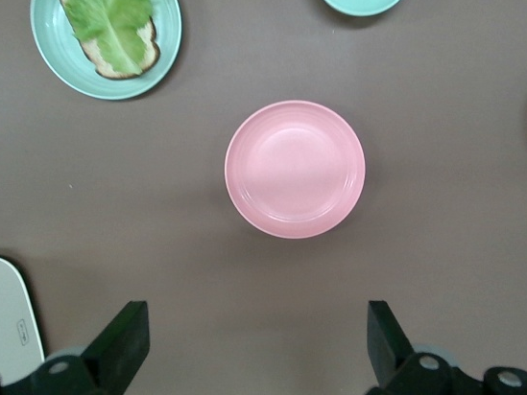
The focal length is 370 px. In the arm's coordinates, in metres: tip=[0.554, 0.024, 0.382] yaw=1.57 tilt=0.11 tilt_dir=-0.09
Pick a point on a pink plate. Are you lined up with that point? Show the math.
Pink plate: pixel (295, 157)
Going straight down, the gripper lands at: (277, 159)
Gap right in the picture ~ 0.025 m
Gap up in the picture ~ 0.002 m
Picture right, in the arm's axes = (cos(yaw), sin(yaw)) = (cos(1.57), sin(1.57)) = (0.001, 1.000)
Picture up, in the arm's axes = (-sin(yaw), cos(yaw)) = (-1.000, 0.001)
Move = gap right * picture right + gap up * picture up = 0.025 * (0.001, 1.000) + 0.002 * (-1.000, 0.001) = (-0.002, 0.025) m
Target = tip + move = (0.554, 0.024) + (-0.002, 0.025) = (0.552, 0.049) m
Distance to move = sqrt((-0.002)**2 + 0.025**2) = 0.025 m
Lined up (within 0.02 m)? 0.025 >= 0.02, so no
